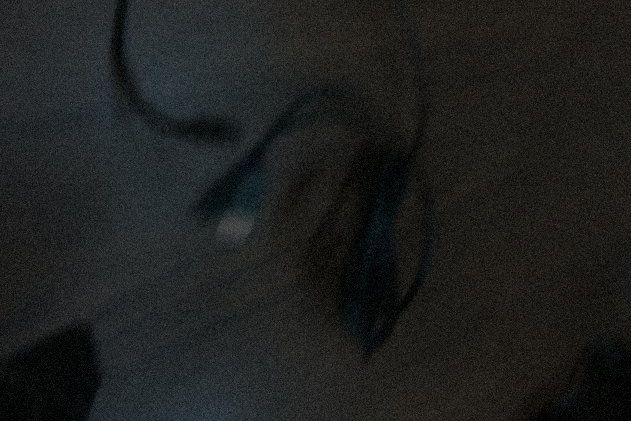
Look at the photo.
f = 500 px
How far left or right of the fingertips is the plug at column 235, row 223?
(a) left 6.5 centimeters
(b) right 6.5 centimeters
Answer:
(a) left 6.5 centimeters
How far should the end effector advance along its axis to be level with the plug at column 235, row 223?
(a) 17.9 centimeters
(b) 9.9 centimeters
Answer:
(a) 17.9 centimeters
